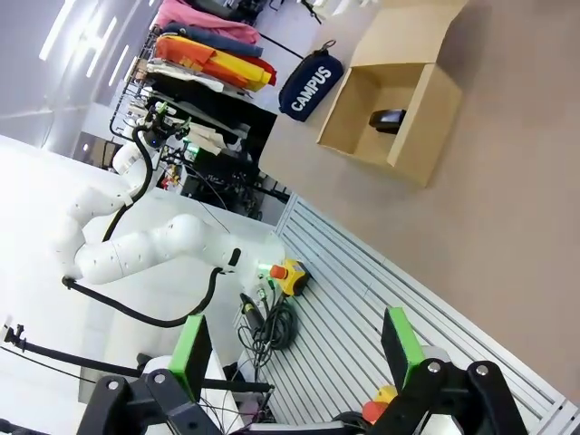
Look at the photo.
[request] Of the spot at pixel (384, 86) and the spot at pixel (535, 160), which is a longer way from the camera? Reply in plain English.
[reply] The spot at pixel (384, 86) is further.
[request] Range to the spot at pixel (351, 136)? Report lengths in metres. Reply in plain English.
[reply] About 0.669 m from the camera.
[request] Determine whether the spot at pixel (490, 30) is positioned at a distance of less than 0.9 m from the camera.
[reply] Yes
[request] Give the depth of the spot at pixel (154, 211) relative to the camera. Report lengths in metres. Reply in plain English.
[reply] About 1.854 m from the camera.
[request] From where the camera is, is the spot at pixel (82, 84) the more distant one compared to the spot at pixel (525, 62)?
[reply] Yes
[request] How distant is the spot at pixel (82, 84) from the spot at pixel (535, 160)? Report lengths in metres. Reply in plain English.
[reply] Around 5.595 m.
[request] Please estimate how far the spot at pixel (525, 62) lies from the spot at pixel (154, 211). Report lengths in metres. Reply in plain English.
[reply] I get 1.906 m.
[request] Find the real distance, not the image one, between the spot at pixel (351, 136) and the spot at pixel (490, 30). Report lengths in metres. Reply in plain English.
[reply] I'd say 0.363 m.
